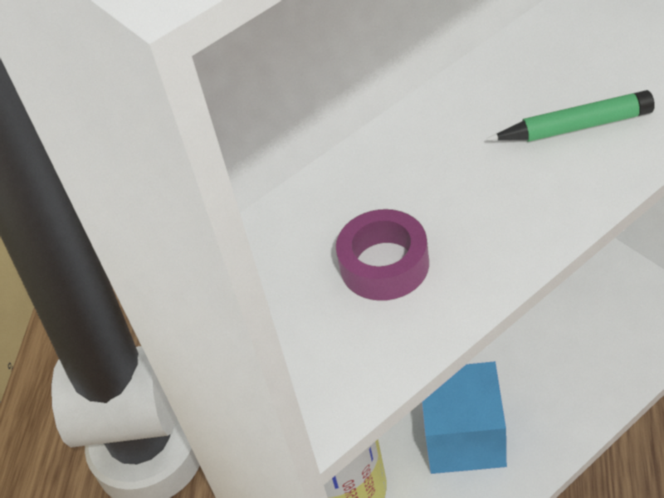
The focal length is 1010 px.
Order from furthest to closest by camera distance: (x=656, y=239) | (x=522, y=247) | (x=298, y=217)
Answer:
(x=656, y=239) → (x=298, y=217) → (x=522, y=247)

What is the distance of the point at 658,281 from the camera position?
84.5cm

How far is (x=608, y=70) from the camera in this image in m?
0.633

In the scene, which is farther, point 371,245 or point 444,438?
point 444,438

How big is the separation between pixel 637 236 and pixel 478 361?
17.6 centimetres

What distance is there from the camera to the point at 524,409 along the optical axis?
78.4 centimetres

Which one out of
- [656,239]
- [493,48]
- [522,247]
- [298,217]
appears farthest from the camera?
[656,239]

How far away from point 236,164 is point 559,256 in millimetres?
186

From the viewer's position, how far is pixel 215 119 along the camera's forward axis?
543mm

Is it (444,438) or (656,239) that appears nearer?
(444,438)

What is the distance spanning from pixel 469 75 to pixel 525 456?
0.966 feet

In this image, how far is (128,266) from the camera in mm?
490

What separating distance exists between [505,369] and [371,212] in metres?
0.302

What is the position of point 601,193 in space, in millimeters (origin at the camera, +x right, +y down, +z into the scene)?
(151, -31, 568)

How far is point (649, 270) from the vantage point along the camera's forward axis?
2.800 ft

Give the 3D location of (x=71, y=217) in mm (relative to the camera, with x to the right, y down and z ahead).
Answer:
(-160, -19, 623)

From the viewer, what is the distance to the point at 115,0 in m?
0.292

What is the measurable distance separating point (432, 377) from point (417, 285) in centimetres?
5.8

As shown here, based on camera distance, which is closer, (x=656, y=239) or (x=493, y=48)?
(x=493, y=48)

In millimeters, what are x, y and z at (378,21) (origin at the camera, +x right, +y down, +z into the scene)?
(27, -133, 588)

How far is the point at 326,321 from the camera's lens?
1.760 ft

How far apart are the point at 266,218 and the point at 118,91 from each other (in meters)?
0.268

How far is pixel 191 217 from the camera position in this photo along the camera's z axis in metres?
0.347
